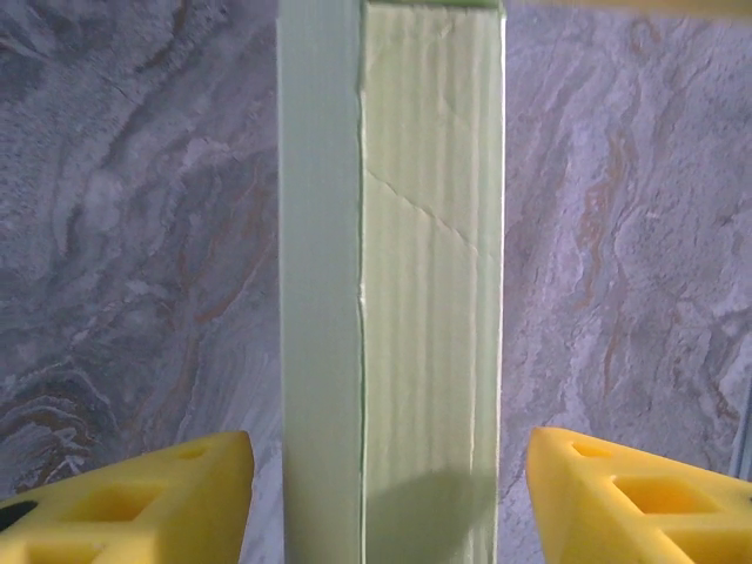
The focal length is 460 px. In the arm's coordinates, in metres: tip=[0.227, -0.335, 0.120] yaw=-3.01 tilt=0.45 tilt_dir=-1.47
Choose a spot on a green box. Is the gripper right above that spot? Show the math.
Green box: at (429, 295)
Going straight down, the gripper lands at: (388, 456)
Gap right in the picture ≈ 0.007 m
Gap up in the picture ≈ 0.032 m
Picture right, in the arm's axes = (cos(yaw), sin(yaw)) = (cos(-3.01), sin(-3.01)) = (-0.991, -0.131)
Picture up, in the arm's axes = (-sin(yaw), cos(yaw)) = (0.131, -0.991)
Move = gap right × picture right + gap up × picture up = 0.007 × (-0.991, -0.131) + 0.032 × (0.131, -0.991) = (-0.003, -0.033) m
New position = tip + move = (0.227, -0.335) + (-0.003, -0.033) = (0.224, -0.368) m
Length of the move = √((-0.003)² + (-0.033)²) = 0.033 m
Lined up (within 0.02 m)? 0.033 ≥ 0.02, so no
